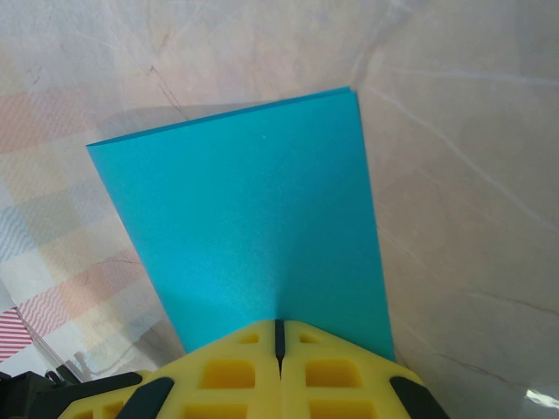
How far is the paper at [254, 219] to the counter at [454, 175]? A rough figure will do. Estimated: 5 cm.
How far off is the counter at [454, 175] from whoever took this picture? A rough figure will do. Somewhere near 5 cm.
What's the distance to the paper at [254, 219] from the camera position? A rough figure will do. It's about 8 cm away.
